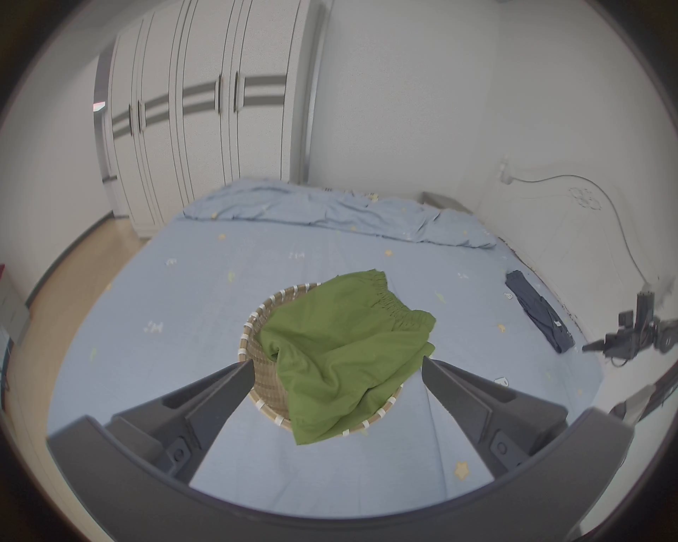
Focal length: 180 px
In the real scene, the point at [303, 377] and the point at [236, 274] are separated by 0.376 metres, point to point.
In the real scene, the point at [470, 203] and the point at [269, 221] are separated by 1.736 metres, point to point.
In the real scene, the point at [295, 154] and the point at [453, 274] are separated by 1.212 metres, point to point.
